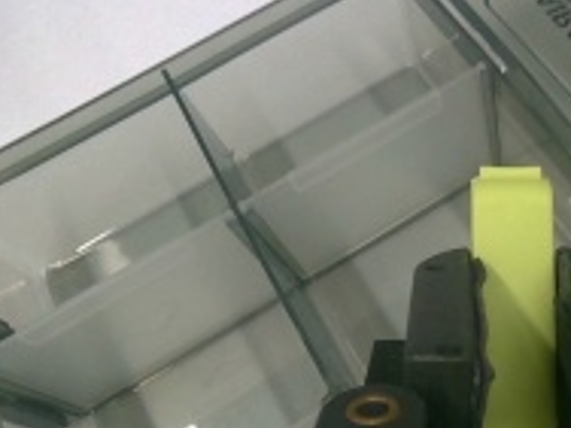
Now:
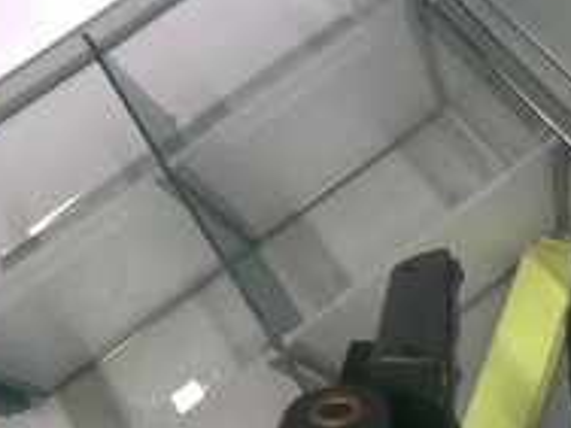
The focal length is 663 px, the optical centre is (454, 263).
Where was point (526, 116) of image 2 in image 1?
out of view
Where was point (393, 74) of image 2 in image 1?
[456, 135]
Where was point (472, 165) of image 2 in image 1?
hidden
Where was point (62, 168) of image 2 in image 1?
[120, 192]
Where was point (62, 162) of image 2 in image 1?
[121, 186]
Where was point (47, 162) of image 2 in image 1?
[107, 185]
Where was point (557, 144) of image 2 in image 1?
out of view
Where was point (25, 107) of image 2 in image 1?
[98, 134]
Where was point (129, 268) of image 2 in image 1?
[183, 300]
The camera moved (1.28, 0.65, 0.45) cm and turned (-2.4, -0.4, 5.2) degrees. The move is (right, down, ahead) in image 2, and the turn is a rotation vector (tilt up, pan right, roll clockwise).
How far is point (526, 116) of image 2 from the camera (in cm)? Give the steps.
Match in image 1: out of view, so can't triangulate
Depth by eye ≈ 13.3 cm
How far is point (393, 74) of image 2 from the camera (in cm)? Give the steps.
Match in image 1: (456, 135)
Lens distortion: small
Corrected for the turn = (456, 135) rotated by (2.4, 0.4, -5.2) degrees = (448, 106)
Parallax in x = 448 - 393 = 55 px
Pixels from centre = 448 - 454 = -6 px
Depth = (focal length · move right - pixels from centre · move ahead) / parallax = (663 · 1.28 - (-6) · 0.45) / 55 = (848.64 - (-2.7)) / 55 = 851.34 / 55 = 15.5 cm
